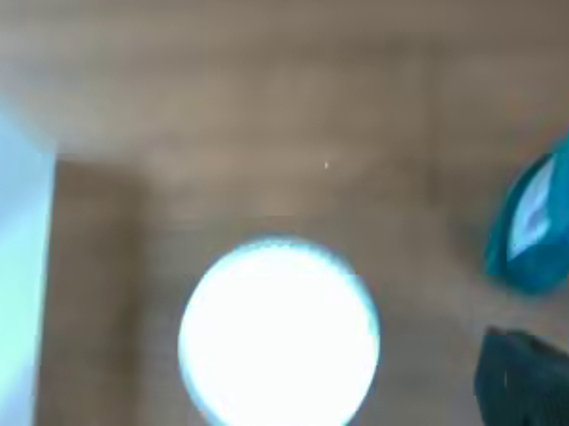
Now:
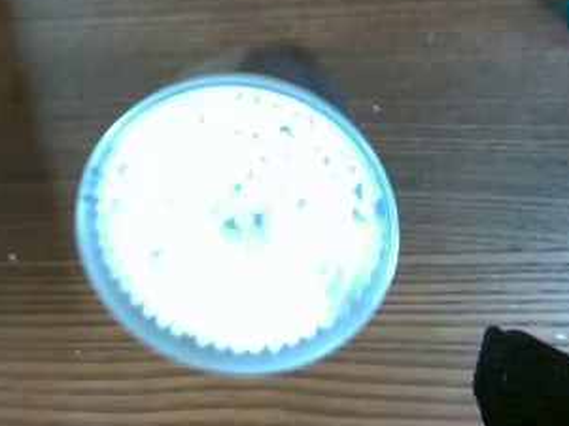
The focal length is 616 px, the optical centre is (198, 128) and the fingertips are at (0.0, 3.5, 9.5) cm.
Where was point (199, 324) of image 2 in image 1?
[248, 419]
